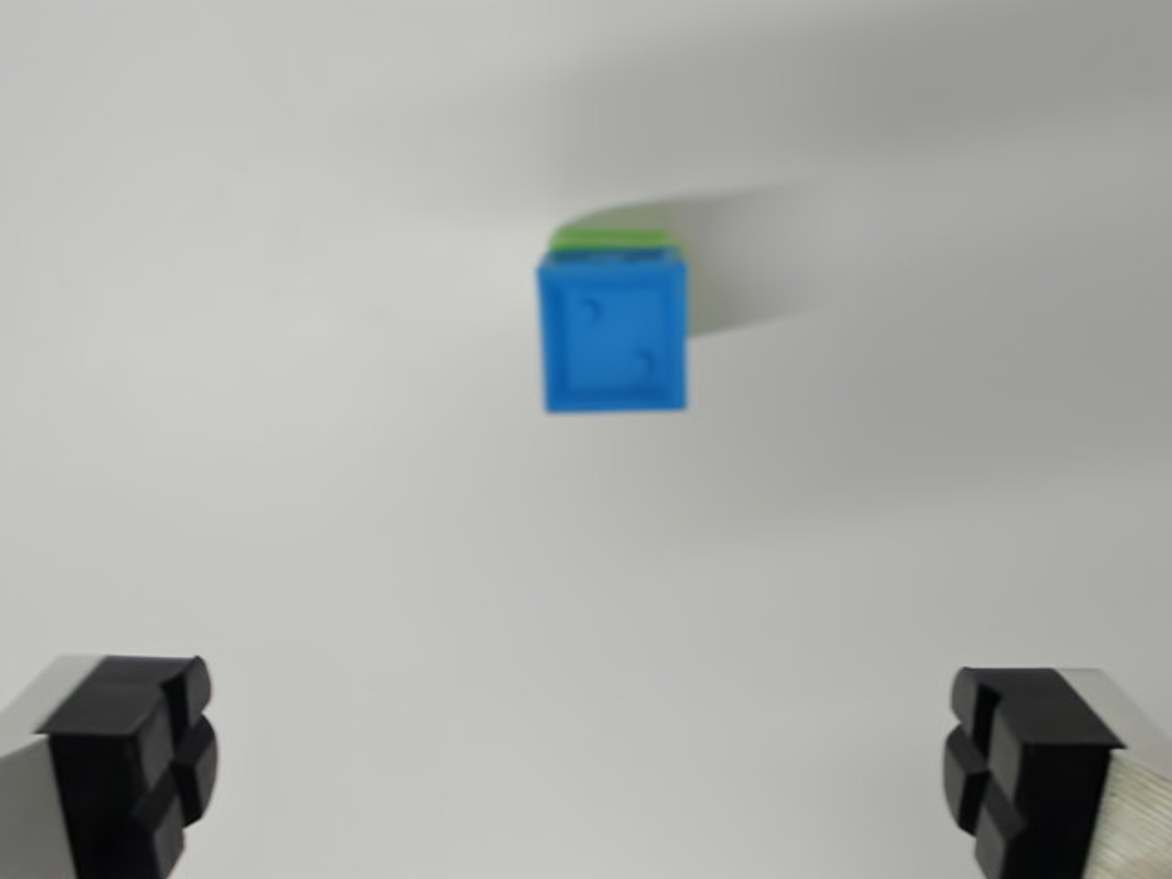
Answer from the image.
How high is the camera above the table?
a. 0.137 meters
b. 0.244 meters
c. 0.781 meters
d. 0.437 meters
d

